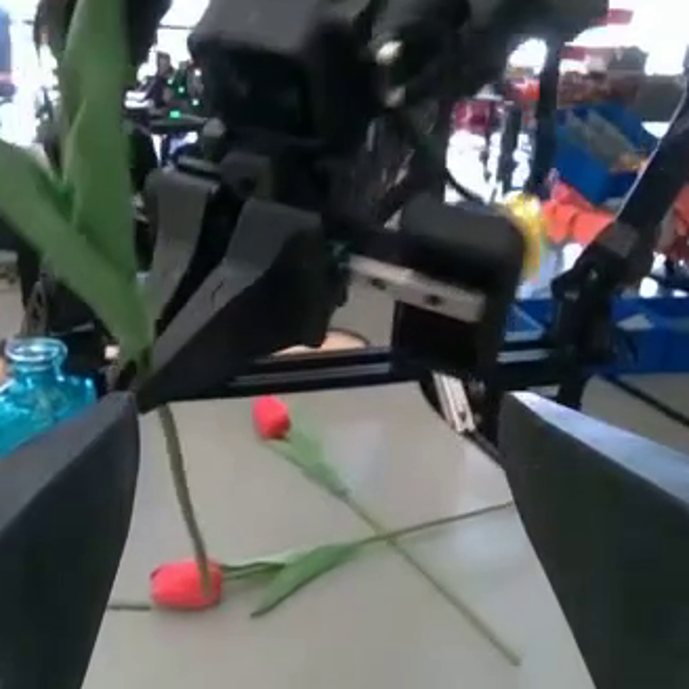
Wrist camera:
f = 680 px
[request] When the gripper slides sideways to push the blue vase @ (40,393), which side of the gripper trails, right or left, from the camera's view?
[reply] right
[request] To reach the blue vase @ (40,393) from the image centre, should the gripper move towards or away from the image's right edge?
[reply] away from
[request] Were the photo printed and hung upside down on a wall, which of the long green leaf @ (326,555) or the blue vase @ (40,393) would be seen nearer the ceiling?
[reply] the long green leaf
